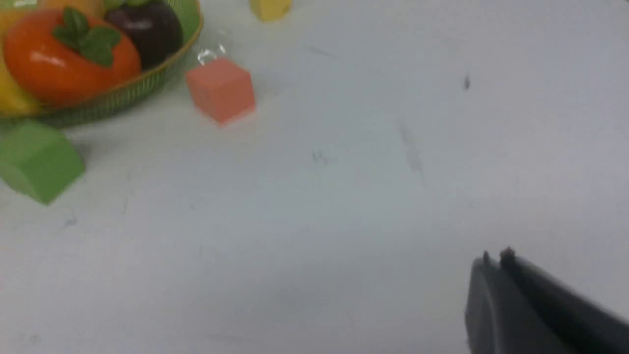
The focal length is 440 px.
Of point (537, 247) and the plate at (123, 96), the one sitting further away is the plate at (123, 96).
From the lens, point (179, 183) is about thirty centimetres away.
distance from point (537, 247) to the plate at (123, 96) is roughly thirty centimetres
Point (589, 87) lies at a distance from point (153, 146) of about thirty-five centimetres.
